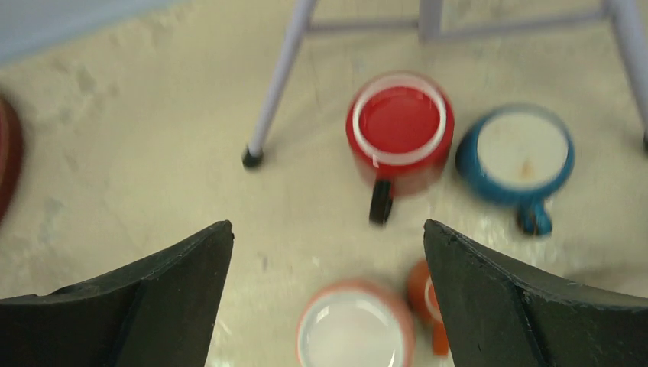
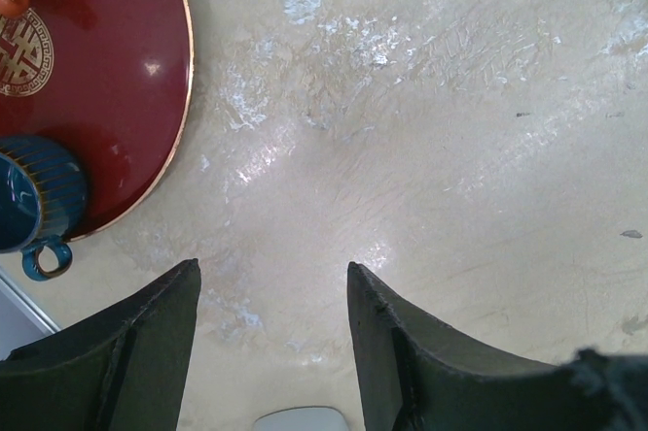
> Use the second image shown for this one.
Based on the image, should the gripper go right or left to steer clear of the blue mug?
Right
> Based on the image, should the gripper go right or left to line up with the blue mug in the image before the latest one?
Right
